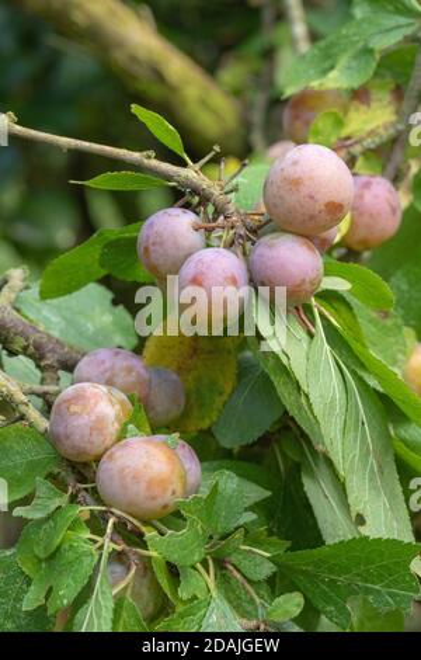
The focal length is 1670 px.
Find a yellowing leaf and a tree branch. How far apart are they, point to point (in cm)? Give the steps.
Yellowing leaf: at (197, 374), depth ≈ 64.2 cm
Tree branch: at (135, 159), depth ≈ 57.8 cm
Difference in the image plane ≈ 7.9 cm
Depth difference = 64.2 - 57.8 = 6.4 cm
Total distance = √(difference in the image plane² + depth difference²) = √(7.9² + 6.4²) = 10.2 cm
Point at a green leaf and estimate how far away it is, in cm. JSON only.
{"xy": [371, 465], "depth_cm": 58.9}
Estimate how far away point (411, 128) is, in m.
0.734
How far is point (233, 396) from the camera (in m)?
0.639
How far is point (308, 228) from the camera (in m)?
0.567
